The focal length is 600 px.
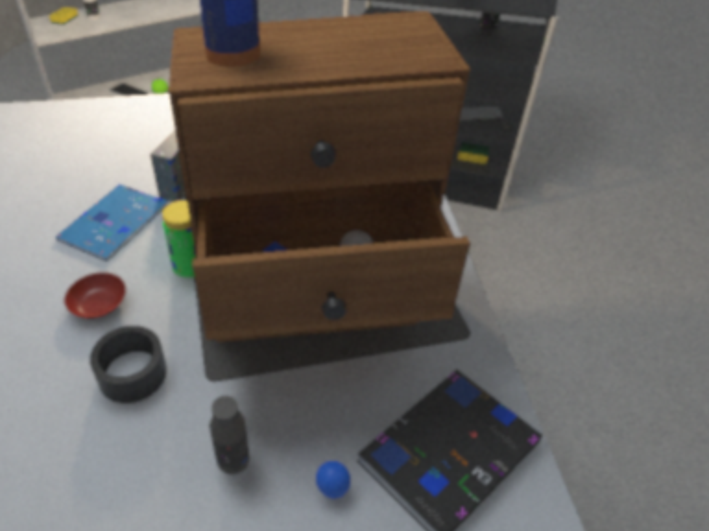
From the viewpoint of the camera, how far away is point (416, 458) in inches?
29.18

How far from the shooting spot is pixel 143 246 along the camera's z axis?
99.9cm

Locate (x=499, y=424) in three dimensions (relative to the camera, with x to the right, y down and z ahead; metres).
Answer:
(0.176, 0.197, 0.783)

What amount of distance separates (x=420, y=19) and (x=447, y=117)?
15.4cm

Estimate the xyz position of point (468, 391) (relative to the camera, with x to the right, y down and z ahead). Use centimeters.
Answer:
(14.4, 16.4, 81.4)

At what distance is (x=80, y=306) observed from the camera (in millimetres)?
887

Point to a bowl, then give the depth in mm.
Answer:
[95,295], 906 mm

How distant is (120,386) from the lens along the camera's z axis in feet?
2.465

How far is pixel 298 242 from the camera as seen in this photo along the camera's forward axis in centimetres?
81.8

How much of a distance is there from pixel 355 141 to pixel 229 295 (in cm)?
21.9

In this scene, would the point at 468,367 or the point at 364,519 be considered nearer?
the point at 364,519

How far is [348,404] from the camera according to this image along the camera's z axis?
0.809m

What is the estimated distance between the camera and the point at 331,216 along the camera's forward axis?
0.802 m

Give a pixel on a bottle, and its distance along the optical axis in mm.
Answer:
[229, 436], 667 mm

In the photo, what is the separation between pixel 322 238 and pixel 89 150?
0.669 meters

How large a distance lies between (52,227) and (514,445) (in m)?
0.829

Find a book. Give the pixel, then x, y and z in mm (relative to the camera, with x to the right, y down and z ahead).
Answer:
(447,454), at (108, 226, 748)

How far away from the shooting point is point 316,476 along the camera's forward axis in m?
0.705
